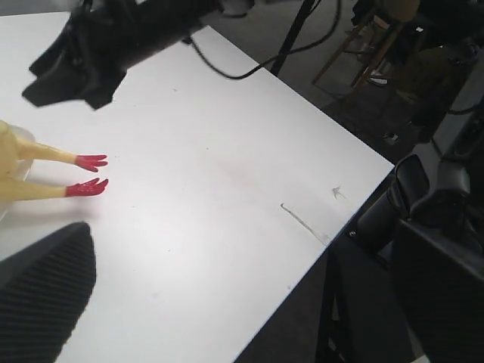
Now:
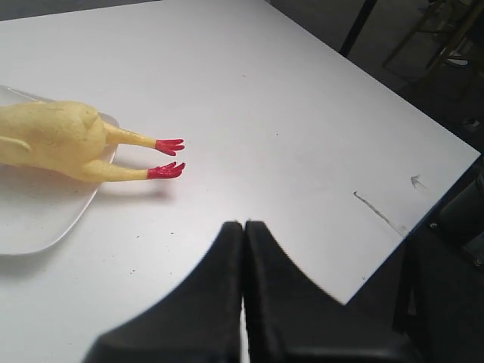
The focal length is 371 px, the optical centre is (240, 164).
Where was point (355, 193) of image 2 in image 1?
[282, 205]
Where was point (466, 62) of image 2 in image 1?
[385, 81]
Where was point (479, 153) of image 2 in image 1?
[393, 166]
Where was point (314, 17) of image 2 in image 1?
[249, 33]
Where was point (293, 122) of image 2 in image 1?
[223, 137]
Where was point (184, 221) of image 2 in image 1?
[107, 240]
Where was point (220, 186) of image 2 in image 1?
[147, 202]
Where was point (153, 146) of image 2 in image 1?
[73, 162]
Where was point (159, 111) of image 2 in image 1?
[82, 124]
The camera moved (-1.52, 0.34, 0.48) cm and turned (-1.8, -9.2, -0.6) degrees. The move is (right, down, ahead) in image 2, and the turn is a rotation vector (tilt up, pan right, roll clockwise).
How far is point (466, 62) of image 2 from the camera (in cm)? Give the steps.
Same point in image 1: (385, 81)
Lens distortion: small
Without the rotation = (385, 81) rotated by (1.8, 9.2, 0.6) degrees = (462, 63)
Parallax in x = 462 - 466 = -4 px, too small to triangulate
Depth ≈ 277.7 cm
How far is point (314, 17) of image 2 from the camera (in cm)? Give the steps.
Same point in image 1: (249, 33)
Lens distortion: small
Without the rotation = (249, 33) rotated by (1.8, 9.2, 0.6) degrees = (311, 18)
Parallax in x = 311 - 314 = -3 px, too small to triangulate
Depth ≈ 277.6 cm
